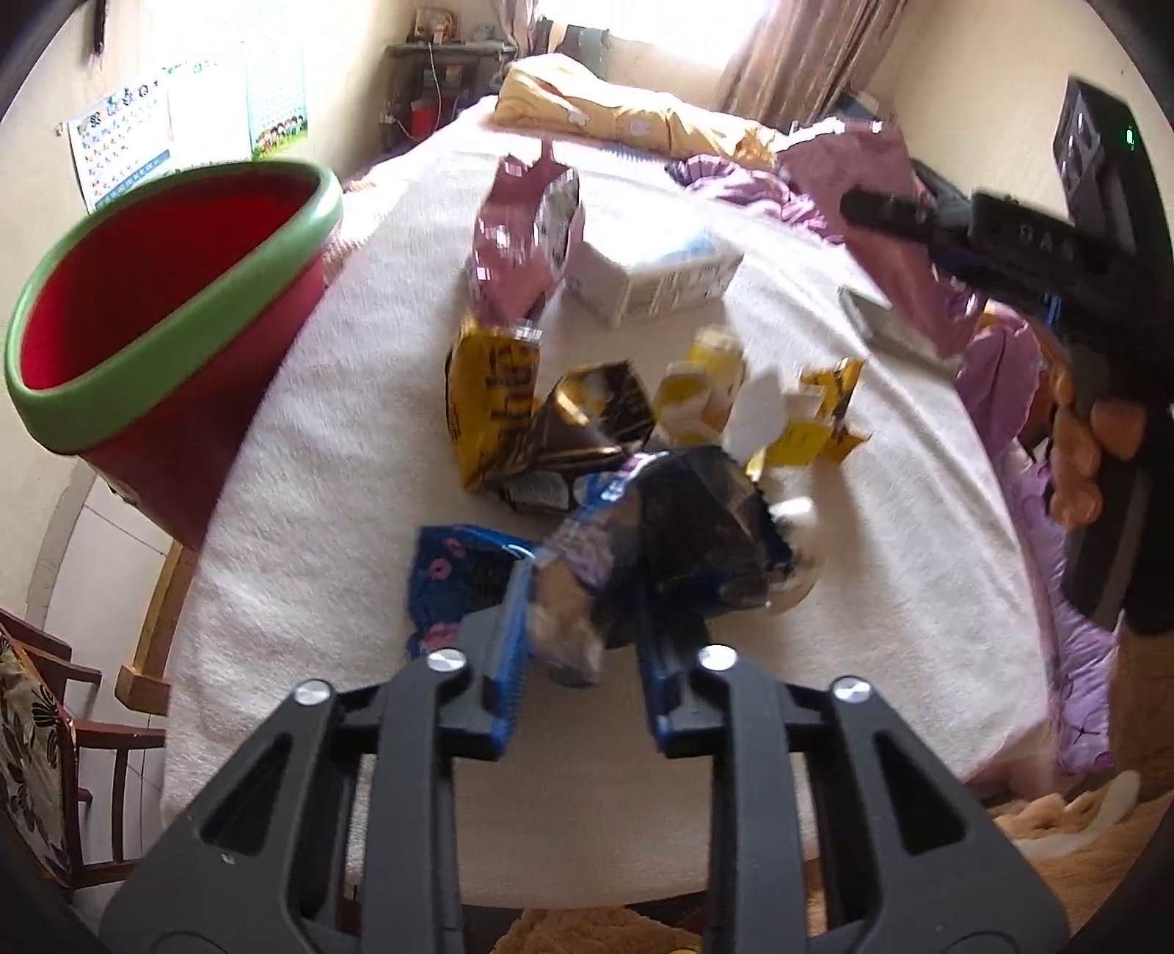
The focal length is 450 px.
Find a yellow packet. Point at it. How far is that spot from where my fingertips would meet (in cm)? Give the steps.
Where the fingertips would meet: at (583, 577), depth ≈ 13.1 cm
Yellow packet: at (491, 369), depth ≈ 15.4 cm
Forward = object depth - fingertip depth = 15.4 - 13.1 = 2.3 cm
Right of the fingertips ≈ -3.2 cm
Down from the fingertips ≈ -6.7 cm
Distance = sqrt(forward^2 + right^2 + down^2) = sqrt(2.3^2 + (-3.2)^2 + (-6.7)^2) = 7.8 cm
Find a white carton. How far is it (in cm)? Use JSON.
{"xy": [646, 263], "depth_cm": 22.3}
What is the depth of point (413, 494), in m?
0.163
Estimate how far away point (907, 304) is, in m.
0.150
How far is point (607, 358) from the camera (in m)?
0.226
